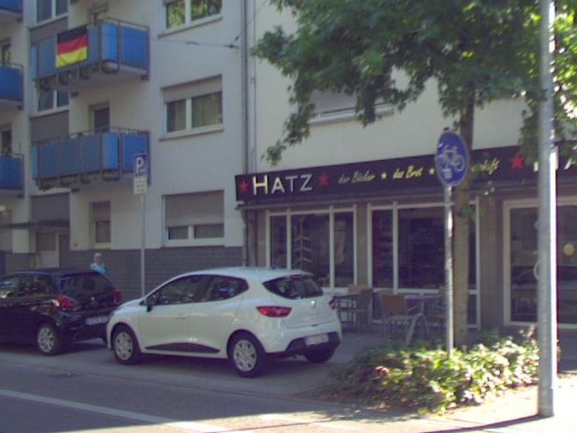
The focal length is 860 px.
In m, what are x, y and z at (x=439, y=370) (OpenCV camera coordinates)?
(1.67, 1.65, 9.44)

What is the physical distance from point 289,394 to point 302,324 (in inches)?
50.7

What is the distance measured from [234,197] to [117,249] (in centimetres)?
491

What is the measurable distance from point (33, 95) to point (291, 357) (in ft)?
62.8

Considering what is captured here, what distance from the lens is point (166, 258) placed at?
74.6 feet

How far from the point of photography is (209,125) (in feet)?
73.5

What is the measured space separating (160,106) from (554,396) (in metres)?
15.6

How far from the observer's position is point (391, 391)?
32.0 ft

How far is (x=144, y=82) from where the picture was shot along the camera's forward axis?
23.5m

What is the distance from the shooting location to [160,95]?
76.2ft

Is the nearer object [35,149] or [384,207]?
[384,207]

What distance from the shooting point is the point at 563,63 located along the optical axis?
8907mm

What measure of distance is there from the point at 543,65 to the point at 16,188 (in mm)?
21923

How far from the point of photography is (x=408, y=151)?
691 inches

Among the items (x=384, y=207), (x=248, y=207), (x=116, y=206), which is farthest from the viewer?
(x=116, y=206)

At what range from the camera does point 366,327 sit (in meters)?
18.0

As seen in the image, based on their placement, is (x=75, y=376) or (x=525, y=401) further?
(x=75, y=376)

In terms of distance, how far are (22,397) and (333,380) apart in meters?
4.02

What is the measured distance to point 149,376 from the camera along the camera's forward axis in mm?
12823

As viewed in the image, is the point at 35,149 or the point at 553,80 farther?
the point at 35,149

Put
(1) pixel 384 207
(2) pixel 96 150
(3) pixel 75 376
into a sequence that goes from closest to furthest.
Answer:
(3) pixel 75 376 < (1) pixel 384 207 < (2) pixel 96 150

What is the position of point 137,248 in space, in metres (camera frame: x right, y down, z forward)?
(-4.14, 0.88, 23.66)

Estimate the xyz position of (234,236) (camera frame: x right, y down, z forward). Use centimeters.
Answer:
(-130, 48, 2099)
